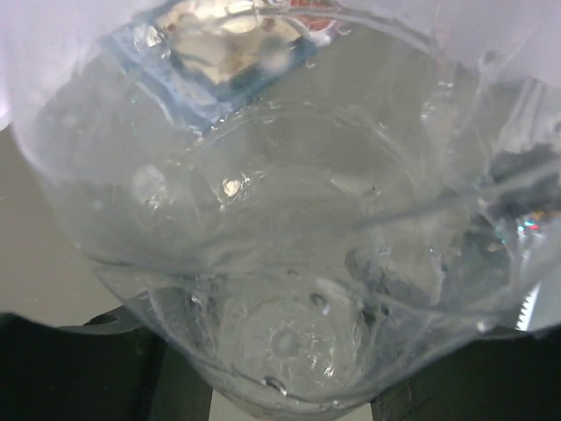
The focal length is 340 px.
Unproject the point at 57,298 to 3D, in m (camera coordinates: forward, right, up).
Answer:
(0.450, -0.303, -0.116)

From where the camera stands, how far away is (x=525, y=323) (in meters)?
0.465

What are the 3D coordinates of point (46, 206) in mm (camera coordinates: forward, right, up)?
(499, -352, 7)

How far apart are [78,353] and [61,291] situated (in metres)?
0.515

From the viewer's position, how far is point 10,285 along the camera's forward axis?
1.484ft

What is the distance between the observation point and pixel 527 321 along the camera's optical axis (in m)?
0.470

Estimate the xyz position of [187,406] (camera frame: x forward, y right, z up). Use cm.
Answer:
(2.9, -0.8, -1.7)

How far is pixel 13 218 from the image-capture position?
488 mm

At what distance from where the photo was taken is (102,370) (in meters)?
0.031

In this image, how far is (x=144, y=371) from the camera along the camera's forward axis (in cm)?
3.1

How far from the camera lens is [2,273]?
1.501 feet

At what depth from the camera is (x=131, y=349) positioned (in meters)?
0.032

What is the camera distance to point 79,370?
0.101 ft

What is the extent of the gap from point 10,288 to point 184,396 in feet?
1.837
